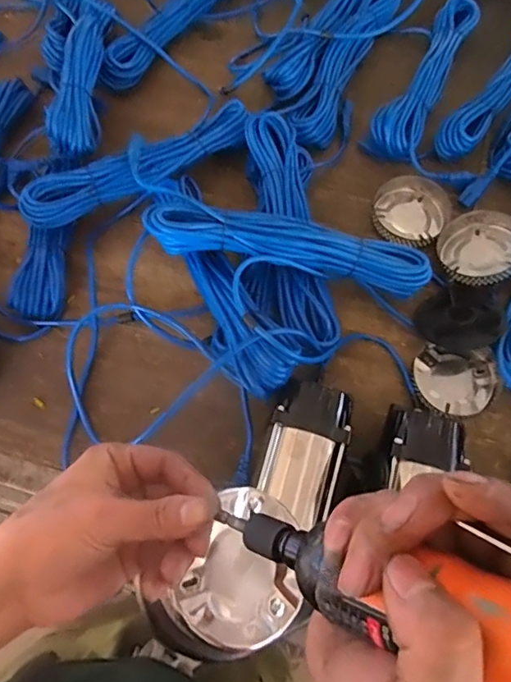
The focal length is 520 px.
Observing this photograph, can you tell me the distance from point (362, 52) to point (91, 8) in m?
0.45

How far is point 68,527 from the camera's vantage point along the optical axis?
272 mm

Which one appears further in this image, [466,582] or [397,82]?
[397,82]

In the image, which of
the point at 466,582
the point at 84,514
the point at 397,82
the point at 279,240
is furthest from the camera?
the point at 397,82

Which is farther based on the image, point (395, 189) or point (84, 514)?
point (395, 189)

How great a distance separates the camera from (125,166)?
72.5 centimetres

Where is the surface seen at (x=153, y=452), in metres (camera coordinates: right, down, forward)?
(-0.061, 0.067, 0.313)

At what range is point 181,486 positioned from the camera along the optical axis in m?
0.30

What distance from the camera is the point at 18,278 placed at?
0.70 metres

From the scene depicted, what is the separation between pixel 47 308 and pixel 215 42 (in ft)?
1.90

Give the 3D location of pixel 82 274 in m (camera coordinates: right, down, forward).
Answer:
(-0.246, -0.094, 0.738)

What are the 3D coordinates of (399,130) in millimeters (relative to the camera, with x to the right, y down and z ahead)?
(212, -309, 773)

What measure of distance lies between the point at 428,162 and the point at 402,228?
0.453 ft

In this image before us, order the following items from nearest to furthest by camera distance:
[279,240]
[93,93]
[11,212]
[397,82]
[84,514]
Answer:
[84,514]
[279,240]
[11,212]
[93,93]
[397,82]

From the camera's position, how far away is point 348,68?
853 millimetres

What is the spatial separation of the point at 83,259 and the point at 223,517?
56.0 centimetres

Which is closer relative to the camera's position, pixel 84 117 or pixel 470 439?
pixel 470 439

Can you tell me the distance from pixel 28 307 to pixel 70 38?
44.0 centimetres

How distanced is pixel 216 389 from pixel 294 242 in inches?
8.19

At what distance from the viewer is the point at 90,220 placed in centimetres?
74.9

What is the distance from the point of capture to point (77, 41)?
0.80 meters

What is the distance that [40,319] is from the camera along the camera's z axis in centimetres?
69.7

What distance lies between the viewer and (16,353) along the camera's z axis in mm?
699
